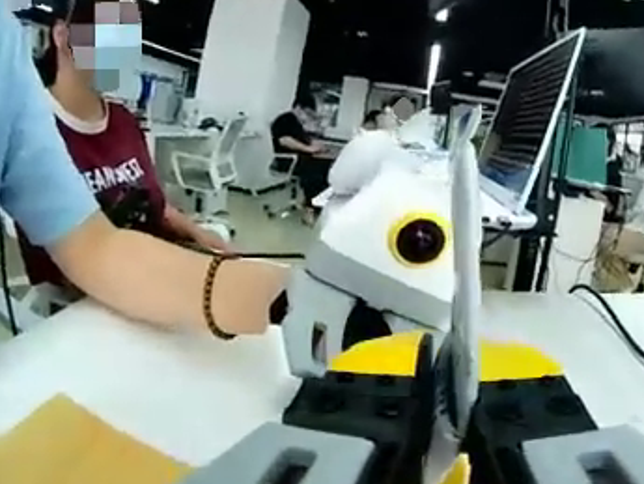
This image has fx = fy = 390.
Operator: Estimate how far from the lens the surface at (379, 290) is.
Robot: ~18.7 centimeters.
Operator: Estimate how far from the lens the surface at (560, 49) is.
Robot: ~41.6 centimeters.
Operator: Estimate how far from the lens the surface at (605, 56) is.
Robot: ~140.2 centimeters.
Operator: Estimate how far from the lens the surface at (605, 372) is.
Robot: ~29.7 centimeters.
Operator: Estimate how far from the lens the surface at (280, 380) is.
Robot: ~30.9 centimeters.
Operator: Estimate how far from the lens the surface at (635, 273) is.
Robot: ~184.5 centimeters.
